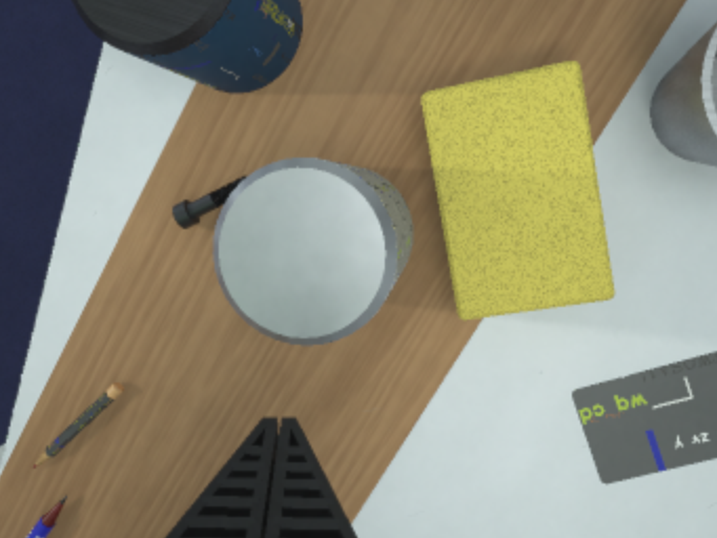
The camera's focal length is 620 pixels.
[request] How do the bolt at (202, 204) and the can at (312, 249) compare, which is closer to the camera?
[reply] can
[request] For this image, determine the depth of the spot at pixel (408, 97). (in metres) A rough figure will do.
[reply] 0.33
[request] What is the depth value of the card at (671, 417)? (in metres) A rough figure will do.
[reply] 0.33
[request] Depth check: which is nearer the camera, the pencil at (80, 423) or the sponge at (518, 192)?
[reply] sponge
